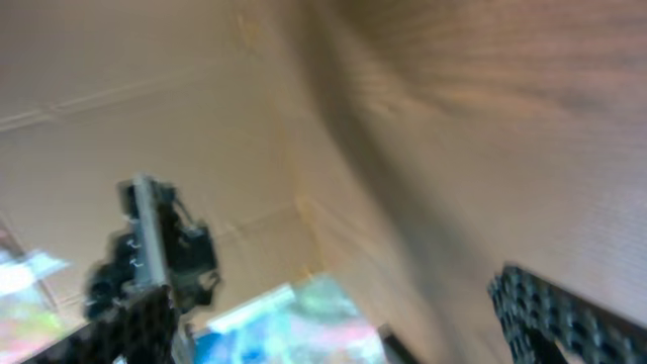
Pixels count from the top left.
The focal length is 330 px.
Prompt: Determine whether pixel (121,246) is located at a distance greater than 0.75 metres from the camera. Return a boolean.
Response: false

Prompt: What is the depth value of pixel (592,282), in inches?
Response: 7.1 inches

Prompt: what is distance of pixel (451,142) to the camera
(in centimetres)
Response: 24.6 centimetres

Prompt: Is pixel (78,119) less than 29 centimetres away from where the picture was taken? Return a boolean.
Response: false

